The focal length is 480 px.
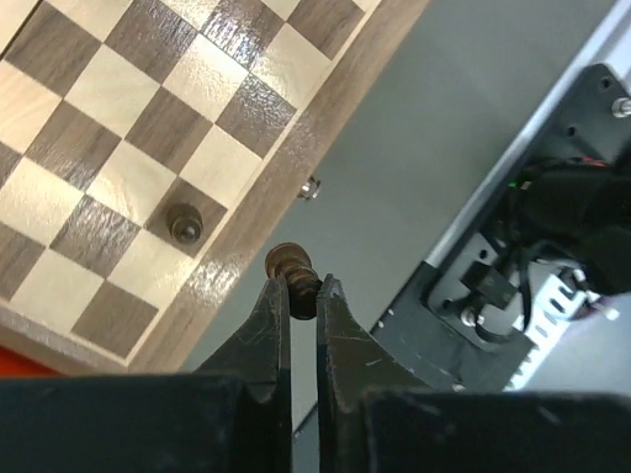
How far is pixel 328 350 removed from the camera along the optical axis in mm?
90

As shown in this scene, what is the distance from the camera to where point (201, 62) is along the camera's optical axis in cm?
22.5

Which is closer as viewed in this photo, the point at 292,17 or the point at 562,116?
the point at 292,17

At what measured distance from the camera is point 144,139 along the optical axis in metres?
0.224

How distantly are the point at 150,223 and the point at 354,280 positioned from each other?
129 mm

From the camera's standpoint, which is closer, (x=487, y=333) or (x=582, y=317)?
(x=487, y=333)

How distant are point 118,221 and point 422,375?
21.6cm

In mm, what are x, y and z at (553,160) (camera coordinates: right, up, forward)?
(155, 49, 313)

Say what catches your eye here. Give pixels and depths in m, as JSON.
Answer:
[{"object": "dark pawn", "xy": [185, 226], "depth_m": 0.201}]

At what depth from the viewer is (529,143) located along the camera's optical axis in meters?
0.320

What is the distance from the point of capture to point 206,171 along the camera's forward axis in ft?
0.773

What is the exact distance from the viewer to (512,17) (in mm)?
300

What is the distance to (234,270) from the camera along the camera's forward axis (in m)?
0.250

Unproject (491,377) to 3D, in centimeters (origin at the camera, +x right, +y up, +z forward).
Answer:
(12.3, -9.9, 34.0)

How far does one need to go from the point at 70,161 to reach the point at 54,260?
47mm

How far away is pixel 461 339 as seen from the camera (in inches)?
12.93

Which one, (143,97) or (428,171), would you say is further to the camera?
(428,171)

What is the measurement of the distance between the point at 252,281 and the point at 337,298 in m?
0.160
